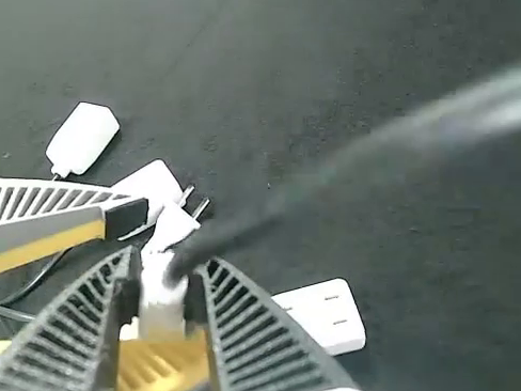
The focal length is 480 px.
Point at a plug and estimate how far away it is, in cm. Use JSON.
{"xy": [87, 131], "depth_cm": 33.0}
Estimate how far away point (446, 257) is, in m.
0.240
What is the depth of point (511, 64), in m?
0.292
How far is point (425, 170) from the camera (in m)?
0.269
